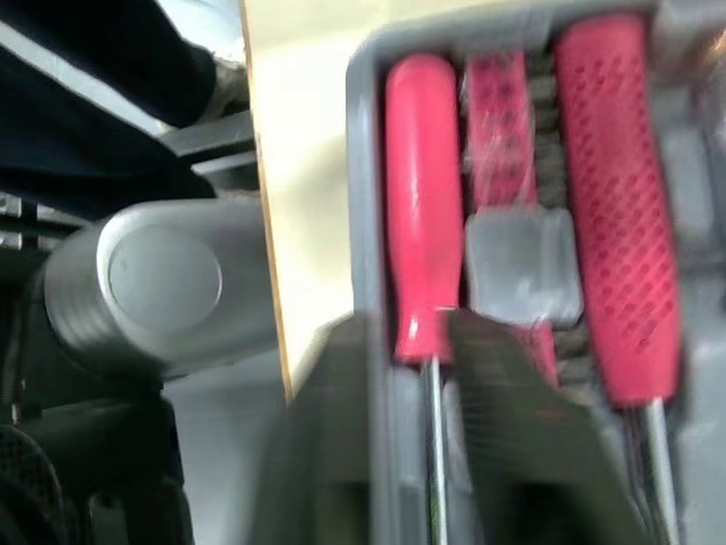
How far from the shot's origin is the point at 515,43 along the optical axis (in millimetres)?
147

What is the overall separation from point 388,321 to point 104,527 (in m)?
0.147

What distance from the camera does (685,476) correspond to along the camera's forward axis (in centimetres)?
12.2

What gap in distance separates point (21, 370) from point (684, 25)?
0.927ft

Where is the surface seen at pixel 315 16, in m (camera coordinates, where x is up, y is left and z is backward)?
(0.088, 0.016, -0.181)

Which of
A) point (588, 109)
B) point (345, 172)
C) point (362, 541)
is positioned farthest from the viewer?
point (345, 172)

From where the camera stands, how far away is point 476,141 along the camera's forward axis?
14.6 centimetres

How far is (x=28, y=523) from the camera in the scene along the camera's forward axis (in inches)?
7.20

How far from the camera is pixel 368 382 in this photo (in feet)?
0.235

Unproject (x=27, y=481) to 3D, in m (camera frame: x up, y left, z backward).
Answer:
(-0.079, 0.126, -0.192)

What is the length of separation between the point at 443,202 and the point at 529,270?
0.029 metres

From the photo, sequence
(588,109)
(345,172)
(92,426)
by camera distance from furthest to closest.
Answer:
(92,426), (345,172), (588,109)

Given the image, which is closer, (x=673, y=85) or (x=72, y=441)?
(x=673, y=85)

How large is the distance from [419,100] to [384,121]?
14mm

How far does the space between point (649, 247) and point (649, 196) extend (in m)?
0.014

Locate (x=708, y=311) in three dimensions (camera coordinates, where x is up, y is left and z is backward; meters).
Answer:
(-0.010, -0.088, -0.132)

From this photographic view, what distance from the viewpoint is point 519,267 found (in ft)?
0.454

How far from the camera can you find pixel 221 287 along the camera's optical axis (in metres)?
0.262

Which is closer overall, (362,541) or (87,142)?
(362,541)

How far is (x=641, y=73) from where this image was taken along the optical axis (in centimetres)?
13.5

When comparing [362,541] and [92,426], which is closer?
[362,541]

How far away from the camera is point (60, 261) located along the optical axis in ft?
0.830

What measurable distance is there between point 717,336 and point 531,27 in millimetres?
95
